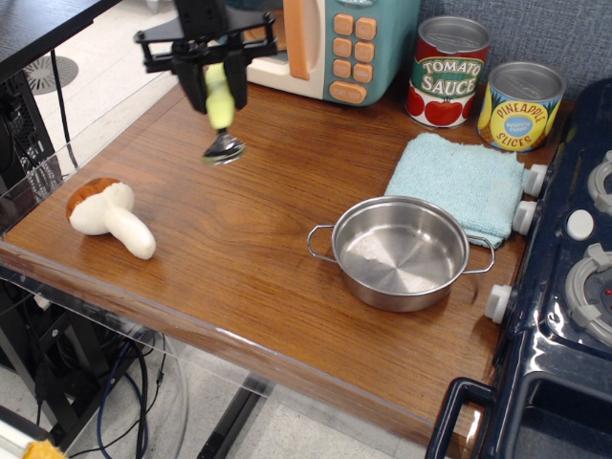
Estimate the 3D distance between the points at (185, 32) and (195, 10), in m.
0.02
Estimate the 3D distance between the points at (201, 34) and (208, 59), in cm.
2.5
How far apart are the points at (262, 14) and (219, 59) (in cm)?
4.6
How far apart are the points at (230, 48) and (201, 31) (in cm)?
2.8
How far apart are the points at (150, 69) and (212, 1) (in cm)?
7.6
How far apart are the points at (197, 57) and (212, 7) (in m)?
0.05
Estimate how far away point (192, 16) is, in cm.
40.4
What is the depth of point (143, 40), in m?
0.42
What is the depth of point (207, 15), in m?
0.41
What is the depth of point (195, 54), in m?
0.43
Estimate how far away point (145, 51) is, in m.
0.43
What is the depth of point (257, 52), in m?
0.44
